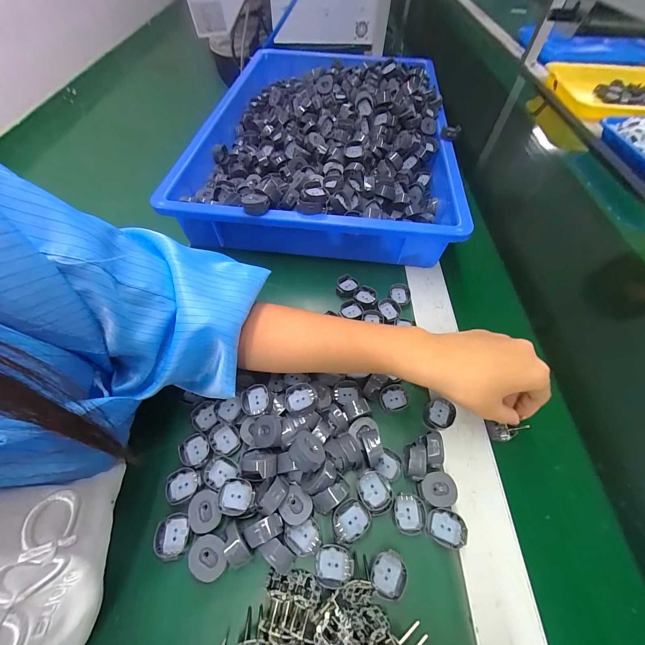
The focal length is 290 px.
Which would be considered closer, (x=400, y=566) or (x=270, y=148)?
(x=400, y=566)

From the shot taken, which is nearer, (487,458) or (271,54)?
(487,458)

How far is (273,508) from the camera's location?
223 millimetres

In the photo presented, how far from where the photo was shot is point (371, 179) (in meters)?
0.40

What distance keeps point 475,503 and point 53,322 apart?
1.047 ft

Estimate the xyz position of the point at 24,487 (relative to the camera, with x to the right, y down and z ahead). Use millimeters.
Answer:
(-142, 78, 139)

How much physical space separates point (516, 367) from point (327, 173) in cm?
33.3

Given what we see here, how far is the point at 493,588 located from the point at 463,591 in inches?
0.88

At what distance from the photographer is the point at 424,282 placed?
1.225 ft

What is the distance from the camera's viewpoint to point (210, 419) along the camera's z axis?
277 millimetres

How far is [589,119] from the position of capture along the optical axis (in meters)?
0.64

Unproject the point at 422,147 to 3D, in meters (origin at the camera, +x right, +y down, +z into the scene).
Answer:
(0.148, -0.258, 0.432)

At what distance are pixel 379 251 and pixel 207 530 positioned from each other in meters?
0.33

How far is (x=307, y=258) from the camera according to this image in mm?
400

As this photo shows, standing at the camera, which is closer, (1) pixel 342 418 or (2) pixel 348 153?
(1) pixel 342 418

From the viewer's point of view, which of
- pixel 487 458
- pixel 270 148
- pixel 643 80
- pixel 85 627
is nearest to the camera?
pixel 85 627

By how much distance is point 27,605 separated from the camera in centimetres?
14.9

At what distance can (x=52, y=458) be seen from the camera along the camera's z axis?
0.15 m

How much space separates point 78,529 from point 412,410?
256 millimetres

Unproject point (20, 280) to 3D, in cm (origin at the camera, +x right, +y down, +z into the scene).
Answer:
(-13.6, -1.9, 13.1)

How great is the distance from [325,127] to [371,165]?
100mm

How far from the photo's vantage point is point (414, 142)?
42.8cm

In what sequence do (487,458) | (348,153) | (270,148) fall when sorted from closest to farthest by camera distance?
1. (487,458)
2. (348,153)
3. (270,148)
